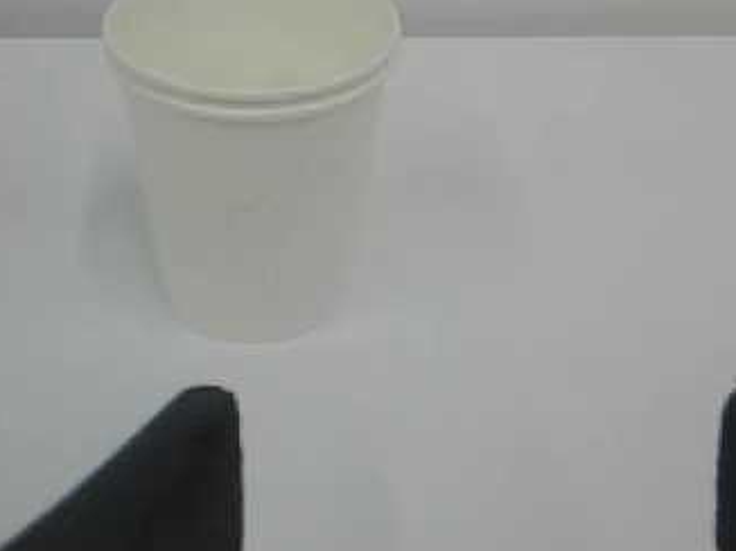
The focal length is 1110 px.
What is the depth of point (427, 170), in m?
0.38
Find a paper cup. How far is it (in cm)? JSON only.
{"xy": [253, 154], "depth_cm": 26.2}
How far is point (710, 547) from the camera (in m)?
0.26
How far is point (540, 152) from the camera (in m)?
0.40
